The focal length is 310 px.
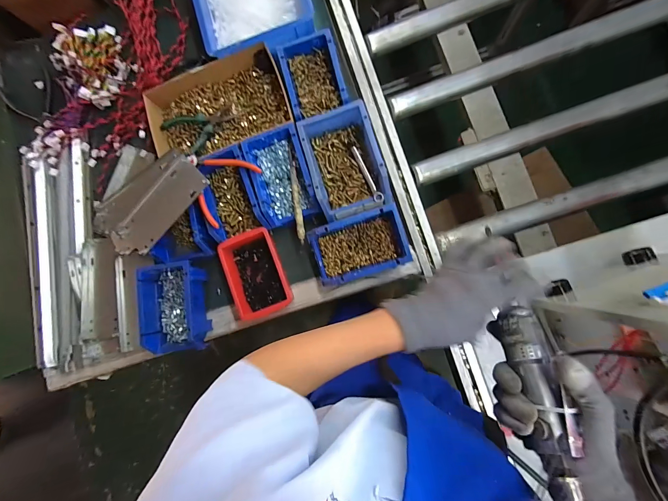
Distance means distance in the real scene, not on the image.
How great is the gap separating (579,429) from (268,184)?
21.19 inches

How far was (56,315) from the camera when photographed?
0.601 m

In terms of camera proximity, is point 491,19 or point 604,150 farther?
point 491,19

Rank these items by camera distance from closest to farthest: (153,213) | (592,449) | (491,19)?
(592,449) → (153,213) → (491,19)

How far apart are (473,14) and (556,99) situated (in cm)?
101.0

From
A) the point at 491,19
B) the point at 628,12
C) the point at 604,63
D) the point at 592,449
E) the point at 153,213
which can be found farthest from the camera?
the point at 491,19

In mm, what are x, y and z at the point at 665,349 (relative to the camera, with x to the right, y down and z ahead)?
(367, 110, 341)

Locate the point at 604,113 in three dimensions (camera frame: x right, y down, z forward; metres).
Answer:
(0.489, -0.248, 0.558)

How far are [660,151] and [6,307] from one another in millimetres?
2028

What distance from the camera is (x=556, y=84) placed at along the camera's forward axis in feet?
4.361

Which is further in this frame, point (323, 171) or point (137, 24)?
point (137, 24)

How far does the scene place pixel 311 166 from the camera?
1.721 feet

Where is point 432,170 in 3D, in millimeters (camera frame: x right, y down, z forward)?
(197, -159, 614)

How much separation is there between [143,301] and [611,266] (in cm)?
80.6

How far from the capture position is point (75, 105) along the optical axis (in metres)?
0.649

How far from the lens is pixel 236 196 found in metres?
0.585

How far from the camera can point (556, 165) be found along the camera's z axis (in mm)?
1155

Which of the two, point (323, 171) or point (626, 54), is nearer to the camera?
point (323, 171)

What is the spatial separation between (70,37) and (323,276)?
744 millimetres

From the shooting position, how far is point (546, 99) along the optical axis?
1396mm

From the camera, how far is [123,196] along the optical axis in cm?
52.0

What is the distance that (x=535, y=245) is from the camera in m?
0.778

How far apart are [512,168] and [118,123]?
92.1 centimetres
